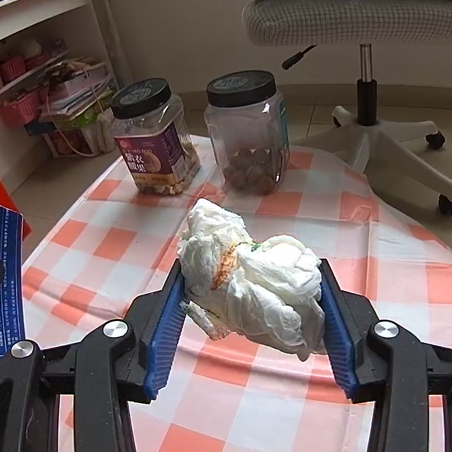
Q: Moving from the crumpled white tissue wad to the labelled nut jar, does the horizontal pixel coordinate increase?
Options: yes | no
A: no
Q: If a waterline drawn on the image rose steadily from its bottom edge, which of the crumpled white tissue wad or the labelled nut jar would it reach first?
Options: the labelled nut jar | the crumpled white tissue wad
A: the crumpled white tissue wad
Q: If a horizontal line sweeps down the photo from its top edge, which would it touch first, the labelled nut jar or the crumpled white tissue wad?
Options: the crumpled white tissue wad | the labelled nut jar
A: the labelled nut jar
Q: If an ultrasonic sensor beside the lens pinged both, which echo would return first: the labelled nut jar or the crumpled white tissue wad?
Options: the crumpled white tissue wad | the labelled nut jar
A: the crumpled white tissue wad
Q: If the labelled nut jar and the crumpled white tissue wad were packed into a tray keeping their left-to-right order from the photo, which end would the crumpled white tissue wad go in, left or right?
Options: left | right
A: right
